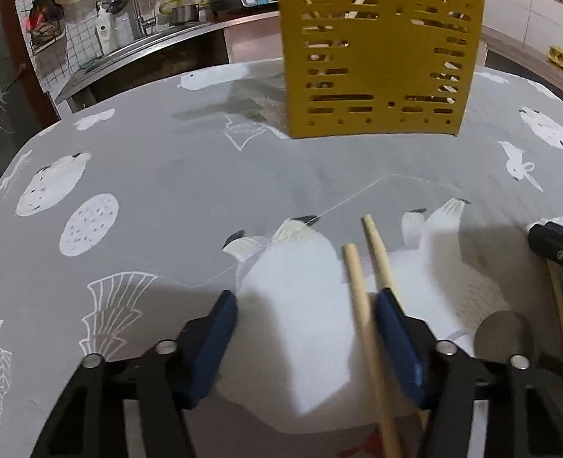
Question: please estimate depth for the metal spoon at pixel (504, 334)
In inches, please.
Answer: 3.6

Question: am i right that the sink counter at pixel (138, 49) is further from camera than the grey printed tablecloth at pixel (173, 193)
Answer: Yes

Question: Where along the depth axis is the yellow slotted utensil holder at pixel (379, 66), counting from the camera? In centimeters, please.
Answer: 15.5

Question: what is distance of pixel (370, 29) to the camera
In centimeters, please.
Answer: 13.4

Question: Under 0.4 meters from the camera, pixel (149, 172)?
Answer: Yes

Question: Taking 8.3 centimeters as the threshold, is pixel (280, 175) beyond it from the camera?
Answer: Yes

